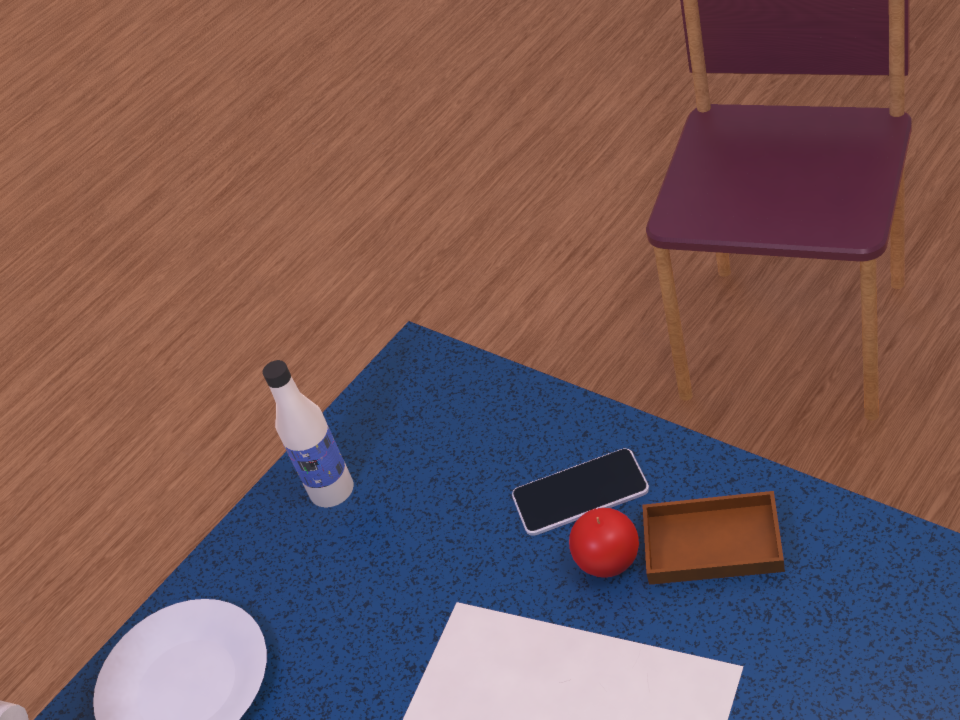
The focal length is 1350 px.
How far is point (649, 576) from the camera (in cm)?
154.6
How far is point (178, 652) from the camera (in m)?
1.63
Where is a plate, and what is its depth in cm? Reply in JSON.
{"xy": [184, 665], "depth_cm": 161.9}
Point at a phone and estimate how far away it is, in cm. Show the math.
Position in the image: (579, 491)
Endpoints: (519, 513), (640, 469)
Span in the image = √((640 - 519)² + (513 - 469)²) = 129 px
Physical span ≈ 15.9 cm
Depth = focal length × physical span / span in the image = 1350 × 15.9 / 129 = 166.4 cm
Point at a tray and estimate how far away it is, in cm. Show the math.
Position in the image: (712, 538)
Endpoints: (645, 545), (779, 531)
Span in the image = √((779 - 645)² + (545 - 531)²) = 135 px
Physical span ≈ 15.6 cm
Depth = focal length × physical span / span in the image = 1350 × 15.6 / 135 = 156.0 cm
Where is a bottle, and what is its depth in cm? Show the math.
Position in the image: (308, 440)
Endpoints: (283, 443), (326, 422)
Span in the image = √((326 - 283)² + (443 - 422)²) = 48 px
Physical span ≈ 5.9 cm
Depth = focal length × physical span / span in the image = 1350 × 5.9 / 48 = 165.9 cm
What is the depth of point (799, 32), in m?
2.55
